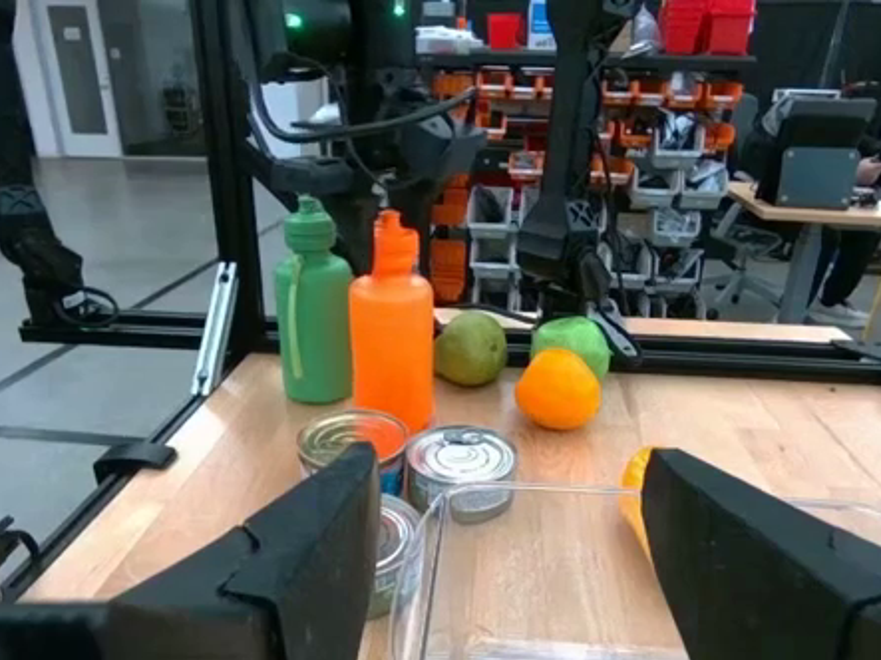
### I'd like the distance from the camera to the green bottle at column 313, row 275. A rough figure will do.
About 58 centimetres

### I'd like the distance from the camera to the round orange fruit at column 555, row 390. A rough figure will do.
About 57 centimetres

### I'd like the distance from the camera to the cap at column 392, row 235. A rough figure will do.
About 51 centimetres

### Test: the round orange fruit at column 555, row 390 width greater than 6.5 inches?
No

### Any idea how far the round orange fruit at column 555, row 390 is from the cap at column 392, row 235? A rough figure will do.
About 20 centimetres

